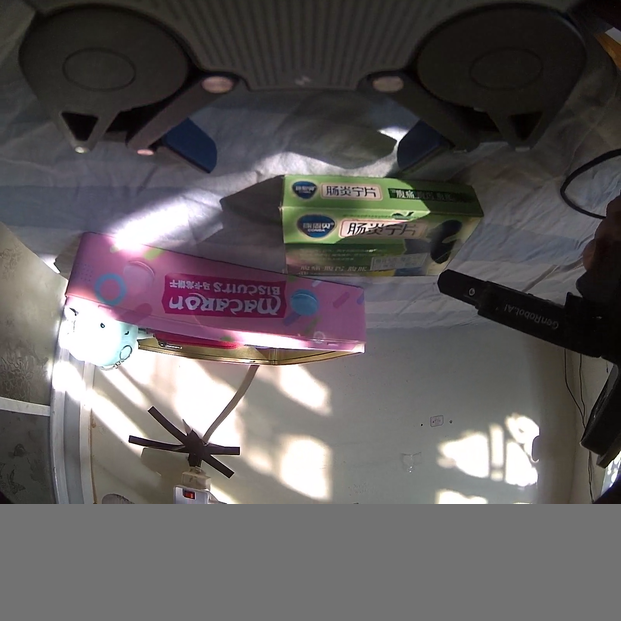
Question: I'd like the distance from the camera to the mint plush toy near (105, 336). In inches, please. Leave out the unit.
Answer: 8.1

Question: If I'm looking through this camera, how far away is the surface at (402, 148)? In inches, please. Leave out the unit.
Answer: 4.4

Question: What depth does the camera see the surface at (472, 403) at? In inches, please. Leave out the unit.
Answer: 20.0

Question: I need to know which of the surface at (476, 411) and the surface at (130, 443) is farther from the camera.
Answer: surface at (476, 411)

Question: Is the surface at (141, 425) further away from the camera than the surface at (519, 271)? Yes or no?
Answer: Yes

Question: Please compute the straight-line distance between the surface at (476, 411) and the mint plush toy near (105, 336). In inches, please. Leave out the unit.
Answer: 28.6

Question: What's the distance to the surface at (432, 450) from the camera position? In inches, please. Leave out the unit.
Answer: 17.7

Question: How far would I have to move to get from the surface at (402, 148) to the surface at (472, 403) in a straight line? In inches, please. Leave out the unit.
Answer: 26.8

